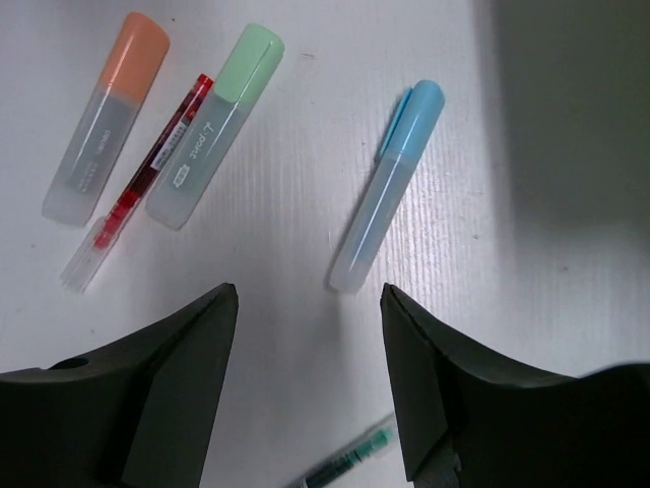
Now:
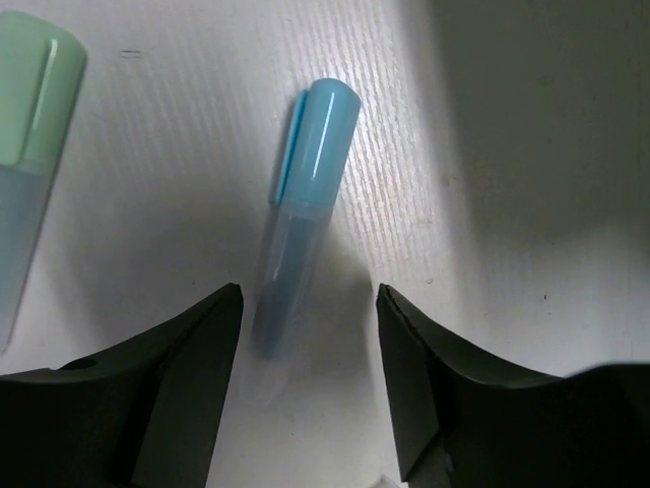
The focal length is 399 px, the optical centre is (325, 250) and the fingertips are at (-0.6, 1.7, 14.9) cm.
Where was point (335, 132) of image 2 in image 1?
[426, 113]
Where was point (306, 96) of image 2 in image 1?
[410, 92]
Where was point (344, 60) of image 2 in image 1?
[437, 77]
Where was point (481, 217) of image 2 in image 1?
[520, 194]
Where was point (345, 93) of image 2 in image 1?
[437, 90]
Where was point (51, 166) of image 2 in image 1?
[248, 110]
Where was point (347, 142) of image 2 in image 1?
[433, 122]
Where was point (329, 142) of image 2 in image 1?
[421, 119]
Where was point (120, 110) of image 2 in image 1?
[293, 87]
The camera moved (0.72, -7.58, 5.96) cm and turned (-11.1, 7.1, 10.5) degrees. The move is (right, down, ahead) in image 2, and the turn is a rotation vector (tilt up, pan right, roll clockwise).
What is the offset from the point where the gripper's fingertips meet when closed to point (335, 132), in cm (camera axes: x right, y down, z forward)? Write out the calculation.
Same point in image 1: (426, 113)
Lens distortion: small
Corrected for the turn = (426, 113) rotated by (11.1, -7.1, -10.5) degrees = (346, 10)
Disparity in y = 10 - 132 = -122 px
Pixels from centre = 10 - 250 = -240 px
Depth = (focal length · move down - pixels from centre · move ahead) / disparity = (399 · (-7.58) - (-240) · 5.96) / (-122) = (-3024.42 - (-1430.4)) / (-122) = -1594.02 / (-122) = 13.1 cm
Right of the camera = (x - centre x) · depth / focal length = (335 - 325) · 13.1 / 399 = 0.3 cm
Down from the camera = (y - centre y) · depth / focal length = (132 - 250) · 13.1 / 399 = -3.9 cm
From the fingertips = (right, down, depth) - fingertips = (0.3, -3.9, 13.1) - (-0.6, 1.7, 14.9) = (0.9, -5.6, -1.8) cm
If I closed now, would that point be between the fingertips? no
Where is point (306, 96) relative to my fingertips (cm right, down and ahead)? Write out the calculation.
Same point in image 1: (410, 92)
Lens distortion: small
Corrected for the turn = (410, 92) rotated by (11.1, -7.1, -10.5) degrees = (326, -13)
Disparity in y = -13 - 96 = -109 px
Pixels from centre = -13 - 250 = -263 px
Depth = (focal length · move down - pixels from centre · move ahead) / disparity = (399 · (-7.58) - (-263) · 5.96) / (-109) = (-3024.42 - (-1567.48)) / (-109) = -1456.94 / (-109) = 13.4 cm
Right of the camera = (x - centre x) · depth / focal length = (306 - 325) · 13.4 / 399 = -0.6 cm
Down from the camera = (y - centre y) · depth / focal length = (96 - 250) · 13.4 / 399 = -5.2 cm
From the fingertips = (right, down, depth) - fingertips = (-0.6, -5.2, 13.4) - (-0.6, 1.7, 14.9) = (0.0, -6.9, -1.5) cm
If I closed now, would that point be between the fingertips? no
